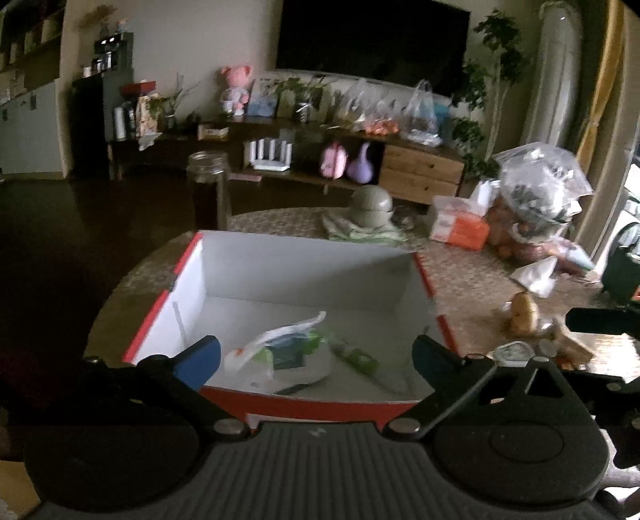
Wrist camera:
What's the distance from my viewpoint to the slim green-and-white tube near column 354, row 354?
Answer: 335 millimeters
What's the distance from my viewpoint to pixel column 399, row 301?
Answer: 404 millimeters
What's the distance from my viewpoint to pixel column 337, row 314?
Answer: 409 millimeters
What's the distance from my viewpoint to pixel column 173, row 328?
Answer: 280 millimeters
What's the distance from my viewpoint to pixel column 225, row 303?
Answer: 398 millimeters
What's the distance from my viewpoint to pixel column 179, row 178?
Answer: 2020 millimeters
